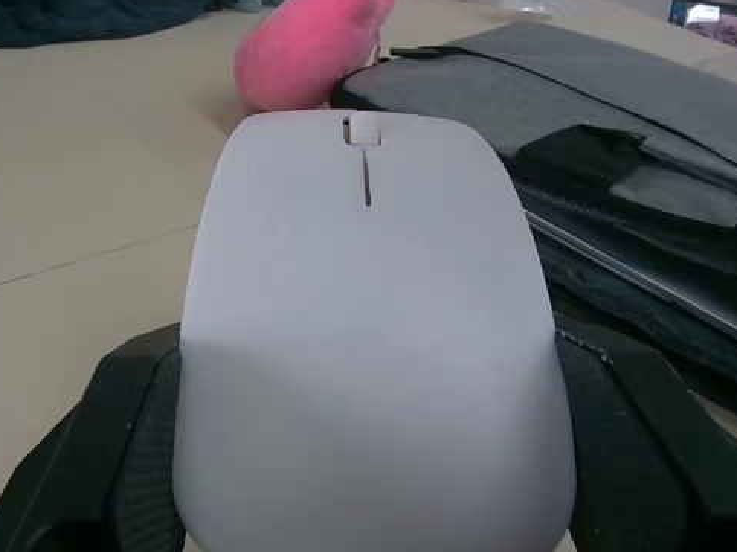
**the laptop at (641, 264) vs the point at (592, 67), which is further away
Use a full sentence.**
Of the laptop at (641, 264) and the point at (592, 67), the one sitting further away is the point at (592, 67).

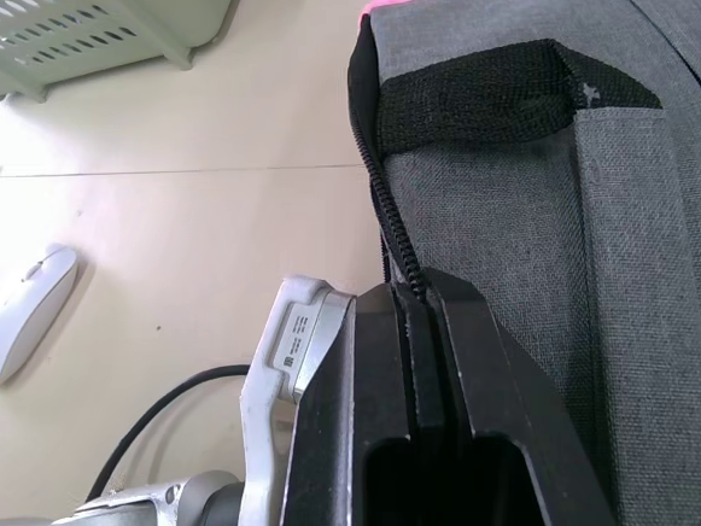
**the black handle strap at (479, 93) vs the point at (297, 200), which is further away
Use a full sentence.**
Of the black handle strap at (479, 93) and the point at (297, 200), the one sitting further away is the point at (297, 200).

